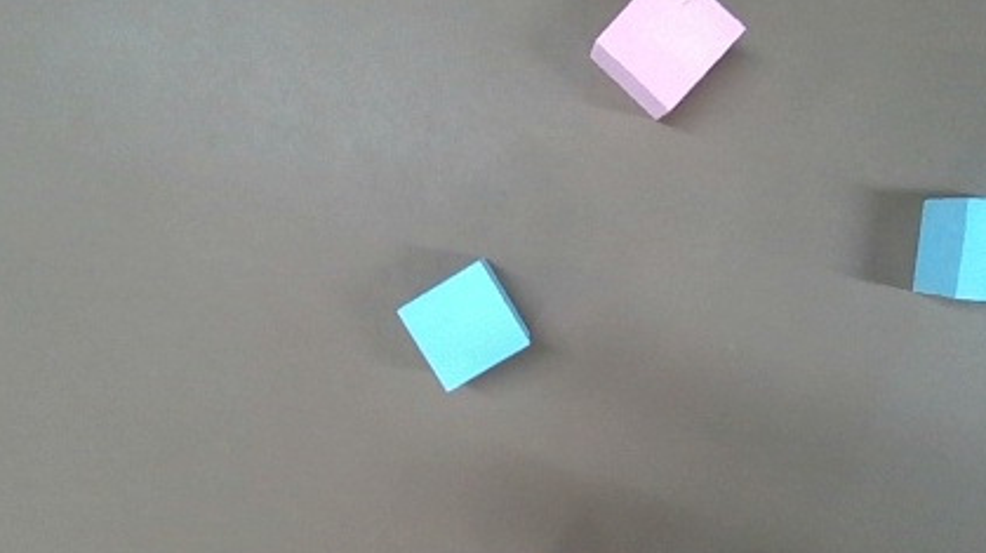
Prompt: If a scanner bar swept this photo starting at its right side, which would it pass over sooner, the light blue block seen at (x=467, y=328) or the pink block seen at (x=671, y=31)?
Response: The pink block

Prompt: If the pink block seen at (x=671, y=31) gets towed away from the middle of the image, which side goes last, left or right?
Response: Left

